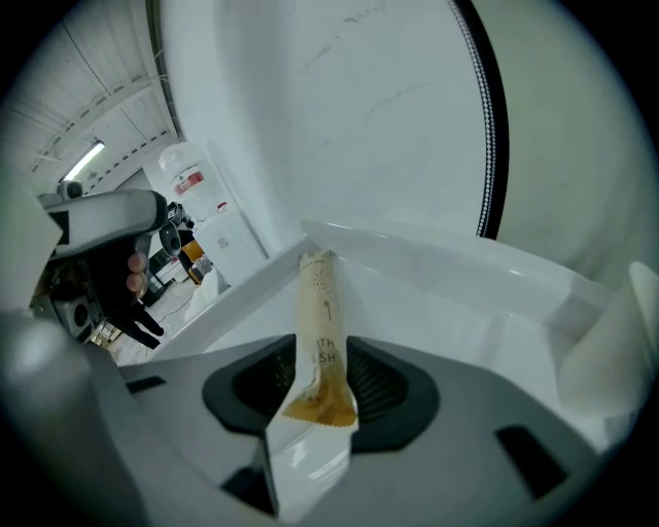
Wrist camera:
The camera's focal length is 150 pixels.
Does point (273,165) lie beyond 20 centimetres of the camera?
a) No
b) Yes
b
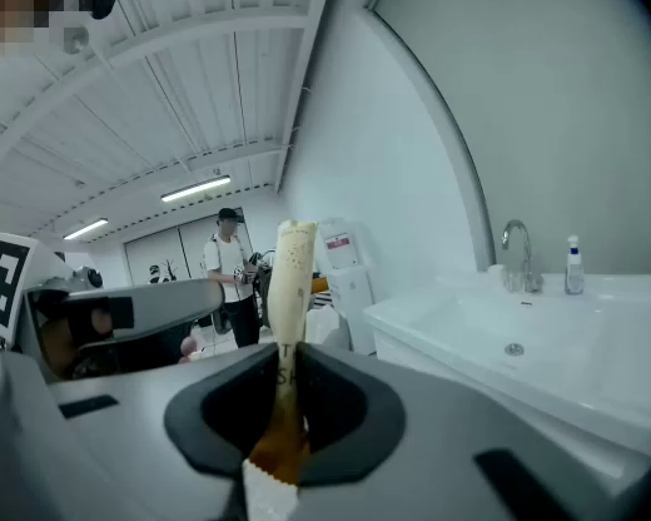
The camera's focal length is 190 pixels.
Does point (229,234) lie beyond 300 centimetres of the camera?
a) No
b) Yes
a
